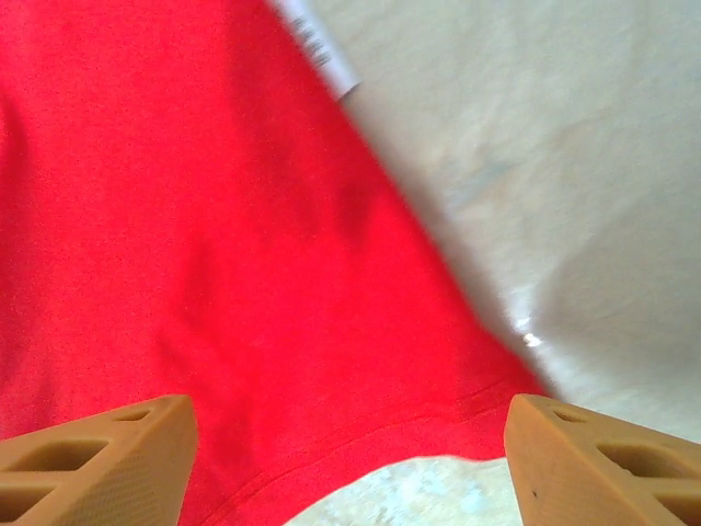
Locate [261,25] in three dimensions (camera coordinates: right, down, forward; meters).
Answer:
(-0.022, -0.059, 0.108)

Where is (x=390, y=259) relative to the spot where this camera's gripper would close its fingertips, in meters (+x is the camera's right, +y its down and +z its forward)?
(0.011, -0.034, 0.023)

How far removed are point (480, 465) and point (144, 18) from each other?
0.544 feet

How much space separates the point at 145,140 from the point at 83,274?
0.245 ft

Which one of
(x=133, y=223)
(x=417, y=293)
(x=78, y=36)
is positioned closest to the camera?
(x=417, y=293)

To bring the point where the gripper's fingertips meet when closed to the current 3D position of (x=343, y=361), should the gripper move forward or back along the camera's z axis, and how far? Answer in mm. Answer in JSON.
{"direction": "forward", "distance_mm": 44}

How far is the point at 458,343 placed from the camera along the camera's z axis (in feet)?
0.382

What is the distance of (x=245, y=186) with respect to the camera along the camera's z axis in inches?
5.13

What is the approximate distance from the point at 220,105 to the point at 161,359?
0.353 feet

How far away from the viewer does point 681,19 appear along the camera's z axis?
0.241 feet

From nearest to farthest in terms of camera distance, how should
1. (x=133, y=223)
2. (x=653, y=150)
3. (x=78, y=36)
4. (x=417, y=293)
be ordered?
(x=653, y=150) → (x=417, y=293) → (x=78, y=36) → (x=133, y=223)

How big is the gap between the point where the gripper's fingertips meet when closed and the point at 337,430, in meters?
0.062

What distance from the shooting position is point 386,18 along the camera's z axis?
0.096 m

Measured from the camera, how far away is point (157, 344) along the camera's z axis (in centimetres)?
17.4

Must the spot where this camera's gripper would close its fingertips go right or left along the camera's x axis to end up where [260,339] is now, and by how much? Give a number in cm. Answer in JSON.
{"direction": "left", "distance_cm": 3.1}

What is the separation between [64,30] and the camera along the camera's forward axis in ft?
0.459

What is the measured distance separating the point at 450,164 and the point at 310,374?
0.084 metres

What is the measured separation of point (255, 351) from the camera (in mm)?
154

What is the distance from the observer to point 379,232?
11.6cm

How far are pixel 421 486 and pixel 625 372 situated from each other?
3.13 inches

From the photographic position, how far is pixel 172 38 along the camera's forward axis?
122 mm

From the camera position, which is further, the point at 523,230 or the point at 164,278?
the point at 164,278

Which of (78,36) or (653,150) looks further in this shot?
(78,36)

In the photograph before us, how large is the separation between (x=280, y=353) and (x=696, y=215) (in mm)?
120

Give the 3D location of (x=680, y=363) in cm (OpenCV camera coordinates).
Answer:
(7.3, 2.3, 9.4)

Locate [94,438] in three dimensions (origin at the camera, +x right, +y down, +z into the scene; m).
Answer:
(-0.043, 0.030, 0.072)
